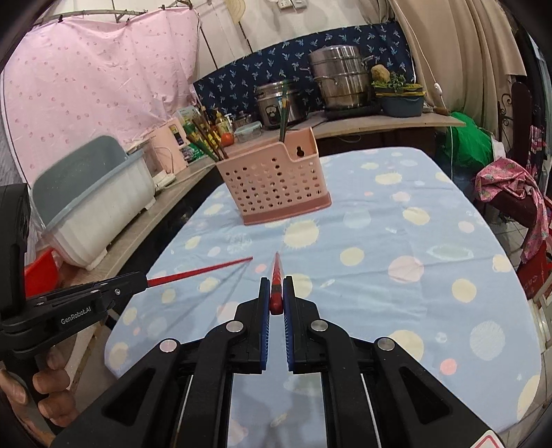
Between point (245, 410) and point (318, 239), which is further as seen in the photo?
point (318, 239)

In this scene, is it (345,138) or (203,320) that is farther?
(345,138)

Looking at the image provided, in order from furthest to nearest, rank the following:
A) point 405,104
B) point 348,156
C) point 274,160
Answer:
point 405,104
point 348,156
point 274,160

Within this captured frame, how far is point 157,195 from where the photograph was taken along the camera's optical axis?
28.19 inches

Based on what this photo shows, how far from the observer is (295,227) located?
1.255 feet

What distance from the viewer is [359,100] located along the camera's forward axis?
32.91 inches

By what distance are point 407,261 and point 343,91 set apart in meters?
0.883

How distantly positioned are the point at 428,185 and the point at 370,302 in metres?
0.291

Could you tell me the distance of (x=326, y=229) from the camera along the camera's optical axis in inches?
13.81

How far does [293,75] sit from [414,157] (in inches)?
39.82

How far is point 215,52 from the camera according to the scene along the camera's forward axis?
1.137 m

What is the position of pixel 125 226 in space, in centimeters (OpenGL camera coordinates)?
(-44.6, -0.3, -52.5)

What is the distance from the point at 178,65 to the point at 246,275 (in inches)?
55.57

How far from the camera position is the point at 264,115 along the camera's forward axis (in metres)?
1.055

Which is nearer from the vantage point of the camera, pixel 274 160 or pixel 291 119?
pixel 274 160

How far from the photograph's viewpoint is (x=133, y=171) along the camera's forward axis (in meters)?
0.525

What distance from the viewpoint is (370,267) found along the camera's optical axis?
25.9cm

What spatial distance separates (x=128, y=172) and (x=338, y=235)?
584 millimetres

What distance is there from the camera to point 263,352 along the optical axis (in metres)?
0.063

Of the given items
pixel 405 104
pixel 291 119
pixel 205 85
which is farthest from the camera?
pixel 205 85

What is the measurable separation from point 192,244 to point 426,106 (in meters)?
1.226

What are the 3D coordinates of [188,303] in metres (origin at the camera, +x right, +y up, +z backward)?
(-0.145, -0.130, -0.317)

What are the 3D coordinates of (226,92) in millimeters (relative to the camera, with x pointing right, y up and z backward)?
(-337, 910, -1258)
